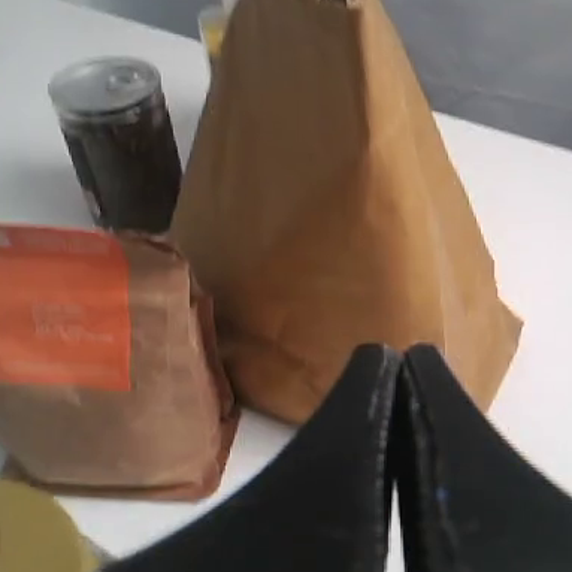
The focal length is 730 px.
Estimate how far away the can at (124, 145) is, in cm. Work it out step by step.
Physical size ≈ 7.2 cm
Opposite edges: (71, 159), (172, 134)
Size in the image = √((172 − 71)² + (159 − 134)²) = 104 px
Depth = focal length × physical size ÷ size in the image = 730 × 7.2 ÷ 104 = 50.5 cm
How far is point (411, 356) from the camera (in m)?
0.111
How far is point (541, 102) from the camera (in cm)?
97.0
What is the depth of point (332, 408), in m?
0.093
